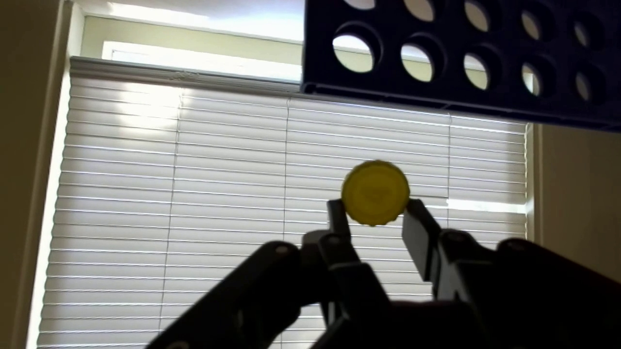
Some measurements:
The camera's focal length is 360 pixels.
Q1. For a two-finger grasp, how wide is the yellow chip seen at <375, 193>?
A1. 3.0 centimetres

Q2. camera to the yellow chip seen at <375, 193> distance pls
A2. 15.7 centimetres

